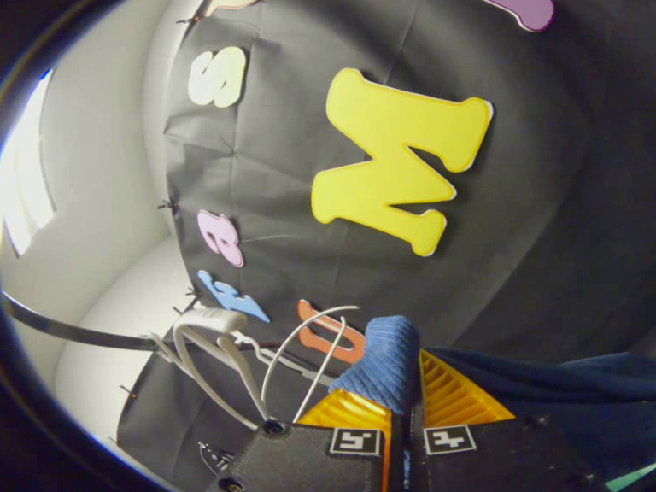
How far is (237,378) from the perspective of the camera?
968mm

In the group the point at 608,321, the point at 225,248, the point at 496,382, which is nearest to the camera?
the point at 496,382

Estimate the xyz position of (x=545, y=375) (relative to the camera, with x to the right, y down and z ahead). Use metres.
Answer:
(0.113, 0.085, 0.100)

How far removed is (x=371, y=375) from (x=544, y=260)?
1.636 ft

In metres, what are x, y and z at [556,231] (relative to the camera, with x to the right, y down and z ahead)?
(0.406, -0.031, 0.370)

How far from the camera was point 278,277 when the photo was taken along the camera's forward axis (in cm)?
80.0

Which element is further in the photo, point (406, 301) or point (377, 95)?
point (406, 301)

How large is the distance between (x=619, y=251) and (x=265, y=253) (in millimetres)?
869

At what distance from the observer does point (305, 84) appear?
46.4 centimetres

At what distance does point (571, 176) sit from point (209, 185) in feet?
2.910

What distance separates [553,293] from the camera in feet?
1.402

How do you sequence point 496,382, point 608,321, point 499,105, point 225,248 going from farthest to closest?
point 225,248 → point 608,321 → point 499,105 → point 496,382

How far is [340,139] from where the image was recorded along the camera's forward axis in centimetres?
49.0

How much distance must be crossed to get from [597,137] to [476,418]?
499 millimetres

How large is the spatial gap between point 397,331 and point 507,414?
2.71 inches

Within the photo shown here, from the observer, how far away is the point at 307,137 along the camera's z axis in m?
0.522

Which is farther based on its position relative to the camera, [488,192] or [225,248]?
[225,248]

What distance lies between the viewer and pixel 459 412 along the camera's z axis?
0.073 m

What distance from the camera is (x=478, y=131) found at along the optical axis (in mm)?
361

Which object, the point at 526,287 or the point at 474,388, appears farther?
the point at 526,287

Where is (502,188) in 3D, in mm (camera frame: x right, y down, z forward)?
(292, -114, 390)

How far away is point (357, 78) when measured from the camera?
406 millimetres

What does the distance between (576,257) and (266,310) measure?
928 mm
